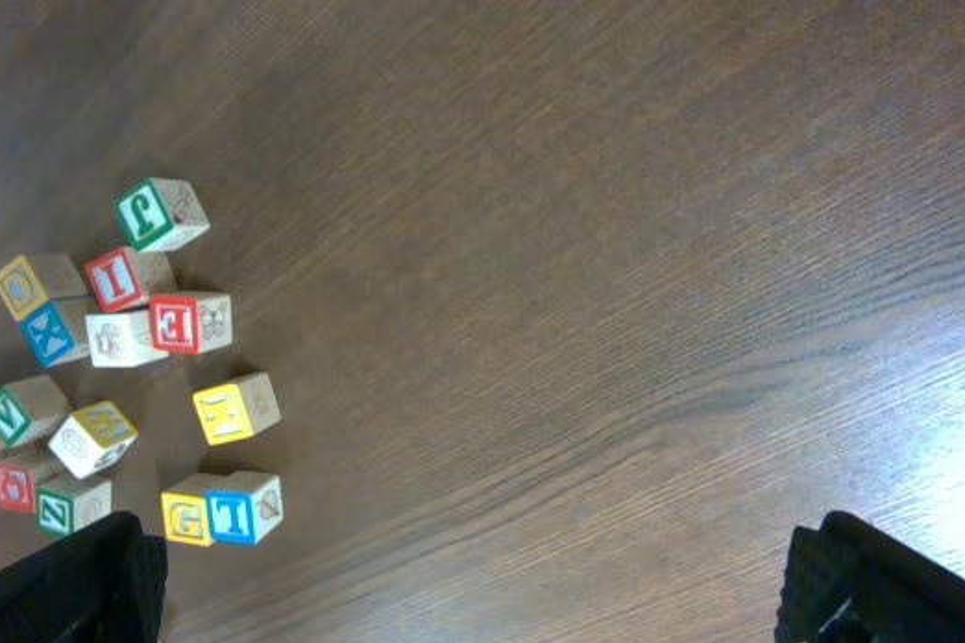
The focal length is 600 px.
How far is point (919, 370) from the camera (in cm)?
26.2
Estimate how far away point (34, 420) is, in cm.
36.7
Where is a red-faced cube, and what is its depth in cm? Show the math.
Location: (187, 315)
Opposite edges: (191, 292), (191, 353)
Apparent span = 353 − 292 = 61 px
Real span ≈ 3.3 cm
Distance = focal length × real span / apparent span = 600 × 3.3 / 61 = 32.5 cm
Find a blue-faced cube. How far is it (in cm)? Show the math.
Location: (246, 509)
Opposite edges: (207, 508), (281, 508)
Apparent span = 281 − 207 = 74 px
Real span ≈ 4.1 cm
Distance = focal length × real span / apparent span = 600 × 4.1 / 74 = 33.2 cm
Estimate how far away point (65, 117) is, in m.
0.358
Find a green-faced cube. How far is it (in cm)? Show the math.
Location: (159, 211)
Opposite edges: (126, 232), (195, 197)
Apparent span = √((195 − 126)² + (232 − 197)²) = 77 px
Real span ≈ 4.1 cm
Distance = focal length × real span / apparent span = 600 × 4.1 / 77 = 31.9 cm
